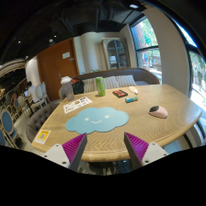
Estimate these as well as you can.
1. What's nearer the camera in this picture, the cloud-shaped mat at (96, 119) or the point at (124, 105)?
That would be the cloud-shaped mat at (96, 119).
2. Quick one: the wooden tabletop at (138, 121) nearer the lens than the sheet at (77, 105)? Return a boolean.
True
3. Does the mouse at (158, 111) appear closer to the camera than the point at (161, 58) in this picture? Return a boolean.
True
